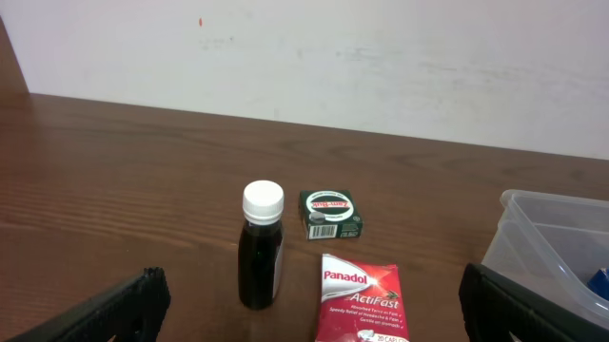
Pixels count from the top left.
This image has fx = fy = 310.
How far is the fingertip position from the container at (548, 250)? A rough figure will do. -> around 224 millimetres
How far is the fingertip position from the bottle? A rough figure will do. -> around 139 millimetres
How far is the fingertip position from the packet at (363, 316)? A rough figure will do. -> around 165 millimetres
